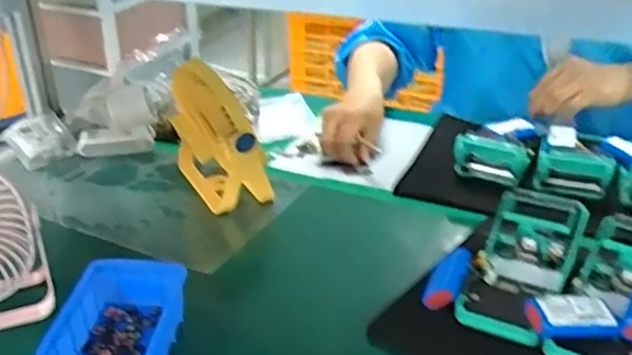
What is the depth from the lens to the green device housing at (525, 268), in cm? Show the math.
Edges: (556, 195), (493, 336)
Actual size across the view ≈ 14.8 cm
Apparent size = √((556 − 493)² + (336 − 195)²) = 154 px
Focal length ≈ 660 px
Distance = focal length × actual size ÷ apparent size = 660 × 14.8 ÷ 154 = 63.4 cm
